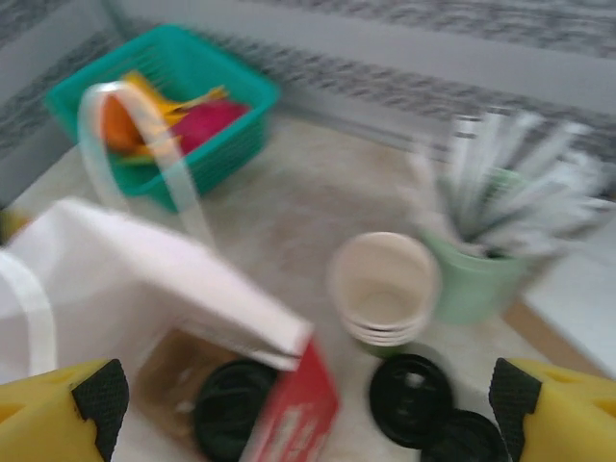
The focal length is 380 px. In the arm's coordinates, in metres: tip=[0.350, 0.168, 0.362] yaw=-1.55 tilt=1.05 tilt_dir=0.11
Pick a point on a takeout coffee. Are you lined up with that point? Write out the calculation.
Takeout coffee: at (232, 415)
Spot straight below the gripper: (361, 460)
Offset right in the image ≈ -0.098 m
Offset up in the image ≈ 0.027 m
Image right, in the arm's axes = (cos(yaw), sin(yaw)) = (cos(-1.55), sin(-1.55)) = (0.021, -1.000)
Image up, in the arm's axes = (-sin(yaw), cos(yaw)) = (1.000, 0.021)
Move = offset right * image right + offset up * image up = -0.098 * (0.021, -1.000) + 0.027 * (1.000, 0.021) = (0.025, 0.099) m
Goal = tip + move = (0.350, 0.168) + (0.025, 0.099) = (0.375, 0.267) m
Distance to move = sqrt(0.025^2 + 0.099^2) = 0.102 m
Lined up (within 0.02 m)? 0.102 >= 0.02, so no
